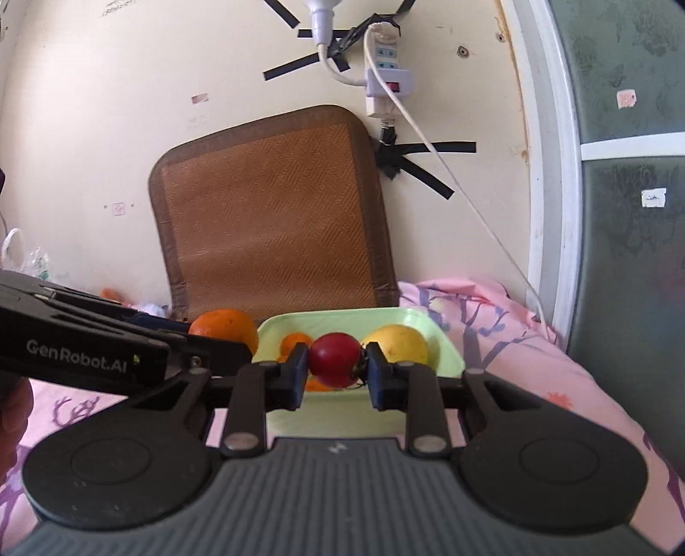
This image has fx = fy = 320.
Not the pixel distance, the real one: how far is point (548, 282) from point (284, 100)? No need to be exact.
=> about 0.52 meters
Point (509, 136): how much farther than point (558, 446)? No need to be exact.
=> about 0.39 meters
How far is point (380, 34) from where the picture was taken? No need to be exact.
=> about 0.37 meters
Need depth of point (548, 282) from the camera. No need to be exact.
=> about 0.44 meters
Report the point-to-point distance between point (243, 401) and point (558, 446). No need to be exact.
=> about 0.07 meters
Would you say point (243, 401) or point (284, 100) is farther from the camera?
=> point (284, 100)
